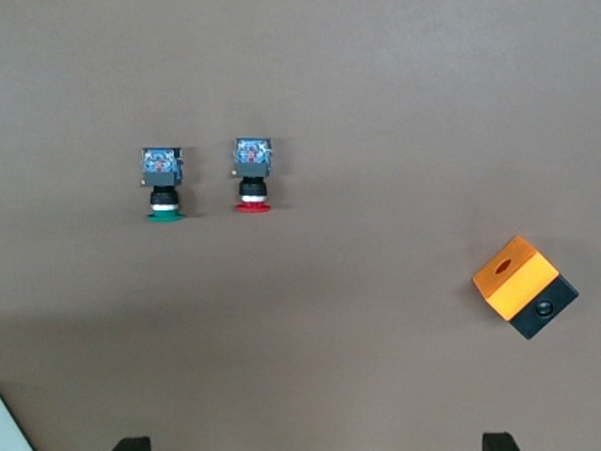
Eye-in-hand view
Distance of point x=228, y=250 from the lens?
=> 0.645 m
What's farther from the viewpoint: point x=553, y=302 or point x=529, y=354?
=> point x=529, y=354
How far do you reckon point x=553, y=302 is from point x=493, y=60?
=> 0.257 m
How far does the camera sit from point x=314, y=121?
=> 0.603 m
